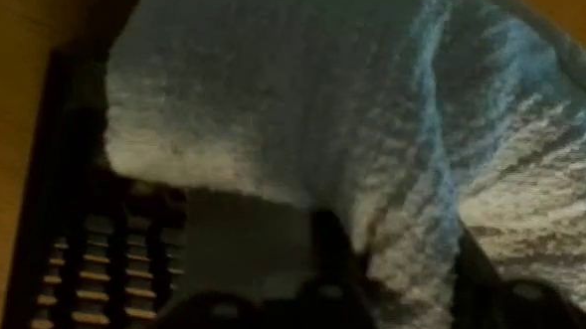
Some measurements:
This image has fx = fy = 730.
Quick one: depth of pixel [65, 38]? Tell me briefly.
Close to 0.281m.
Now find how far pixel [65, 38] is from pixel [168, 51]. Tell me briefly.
Looks like 0.131m.
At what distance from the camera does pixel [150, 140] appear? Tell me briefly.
Somewhere near 0.171m.
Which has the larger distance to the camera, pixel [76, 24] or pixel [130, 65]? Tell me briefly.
Pixel [76, 24] is farther.
